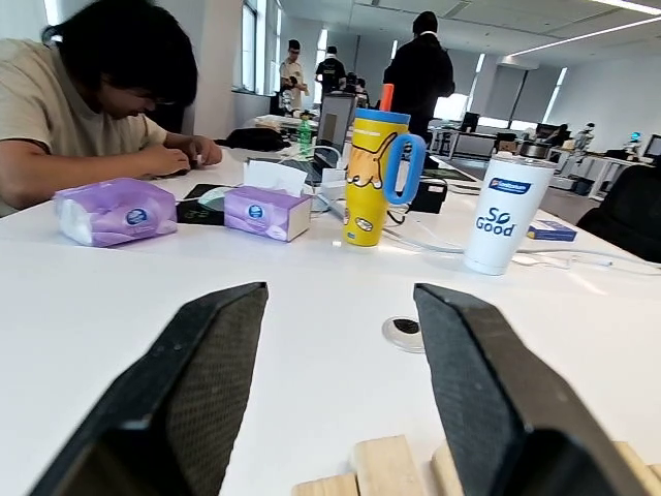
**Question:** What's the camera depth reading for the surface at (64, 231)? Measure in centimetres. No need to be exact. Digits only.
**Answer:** 42

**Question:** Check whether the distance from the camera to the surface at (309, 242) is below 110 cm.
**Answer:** Yes.

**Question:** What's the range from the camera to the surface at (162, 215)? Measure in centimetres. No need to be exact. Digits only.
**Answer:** 46

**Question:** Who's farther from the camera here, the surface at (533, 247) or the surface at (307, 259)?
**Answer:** surface at (533, 247)

